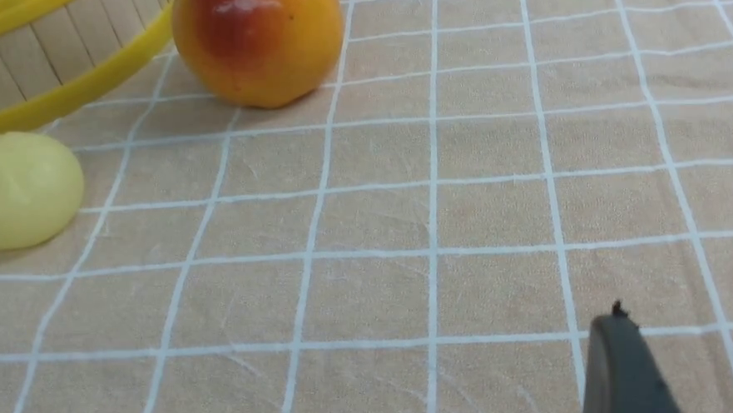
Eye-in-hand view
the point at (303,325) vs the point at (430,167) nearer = point at (303,325)
